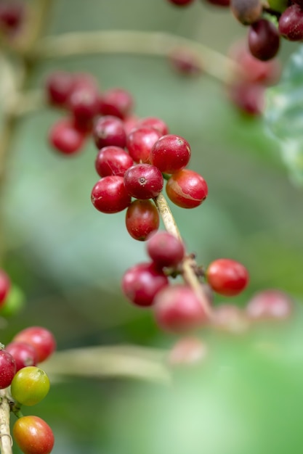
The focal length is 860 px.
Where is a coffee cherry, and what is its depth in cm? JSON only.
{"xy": [179, 309], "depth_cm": 21.8}
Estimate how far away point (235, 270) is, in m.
0.247
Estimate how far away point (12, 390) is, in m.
0.231
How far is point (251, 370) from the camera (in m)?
0.190
